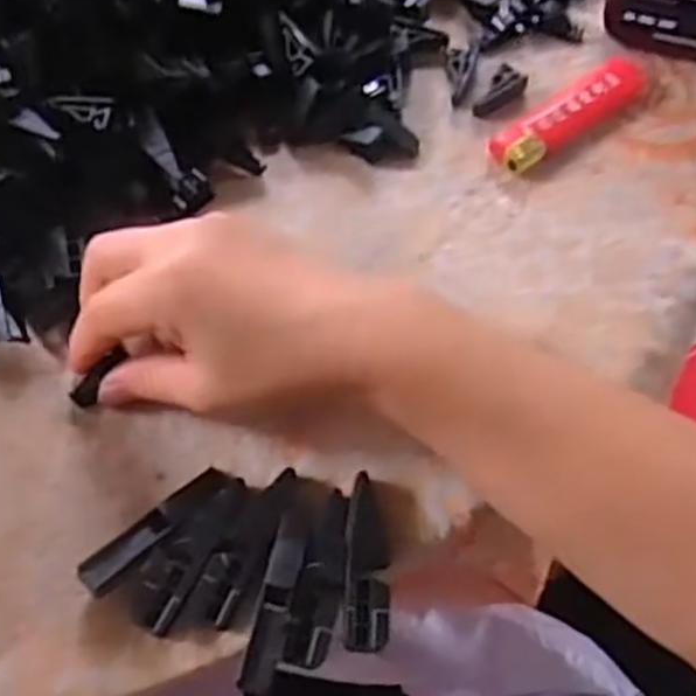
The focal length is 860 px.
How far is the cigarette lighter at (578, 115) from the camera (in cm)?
39.3
